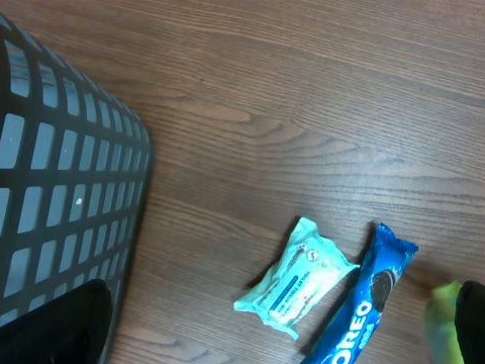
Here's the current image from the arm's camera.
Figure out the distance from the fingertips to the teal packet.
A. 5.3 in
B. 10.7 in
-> B
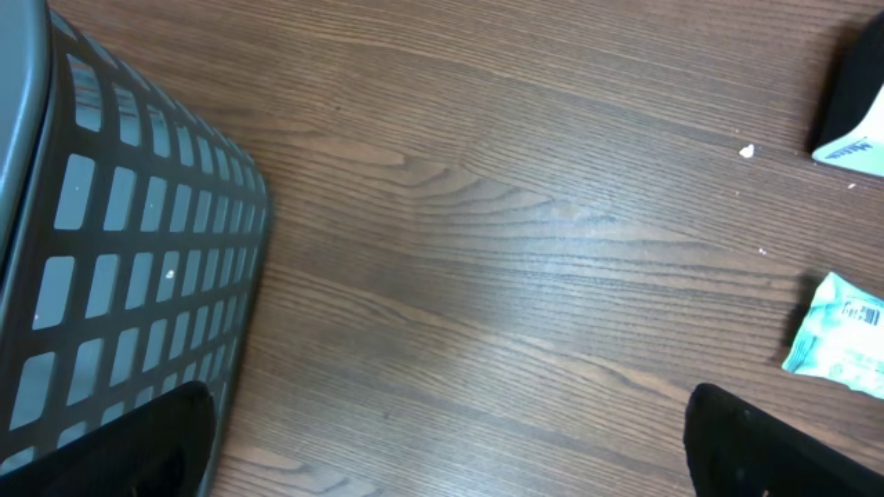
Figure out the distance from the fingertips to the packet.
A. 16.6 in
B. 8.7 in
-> A
